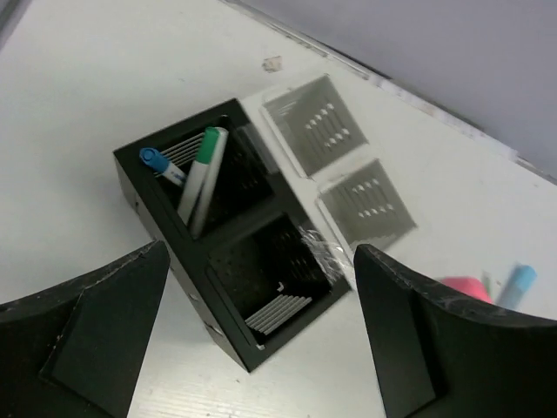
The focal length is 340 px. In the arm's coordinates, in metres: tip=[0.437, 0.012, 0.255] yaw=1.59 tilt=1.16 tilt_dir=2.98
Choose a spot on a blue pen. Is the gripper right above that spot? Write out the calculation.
Blue pen: pixel (150, 156)
Spot straight below the gripper: (211, 268)
Gap right in the picture ≈ -0.048 m
Gap up in the picture ≈ 0.076 m
Picture right, in the arm's axes = (cos(yaw), sin(yaw)) = (cos(1.59), sin(1.59)) = (-0.019, 1.000)
Picture up, in the arm's axes = (-sin(yaw), cos(yaw)) = (-1.000, -0.019)
Move = gap right × picture right + gap up × picture up = -0.048 × (-0.019, 1.000) + 0.076 × (-1.000, -0.019) = (-0.075, -0.049) m
Goal = tip + move = (0.437, 0.012) + (-0.075, -0.049) = (0.362, -0.037) m
Distance to move = √((-0.075)² + (-0.049)²) = 0.090 m
Lined up (within 0.02 m)? 0.090 ≥ 0.02, so no
